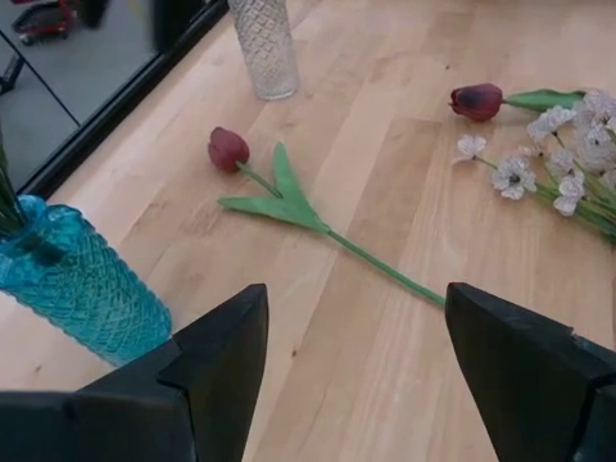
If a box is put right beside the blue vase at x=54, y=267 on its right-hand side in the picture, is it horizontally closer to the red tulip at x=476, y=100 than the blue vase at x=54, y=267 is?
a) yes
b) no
a
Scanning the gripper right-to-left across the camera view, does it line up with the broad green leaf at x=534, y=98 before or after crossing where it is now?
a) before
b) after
a
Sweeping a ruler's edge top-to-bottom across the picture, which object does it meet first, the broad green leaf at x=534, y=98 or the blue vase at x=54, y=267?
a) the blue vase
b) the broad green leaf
b
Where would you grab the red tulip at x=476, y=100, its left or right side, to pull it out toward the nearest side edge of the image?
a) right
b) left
a
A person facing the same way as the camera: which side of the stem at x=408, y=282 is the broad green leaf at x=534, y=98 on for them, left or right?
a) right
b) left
a
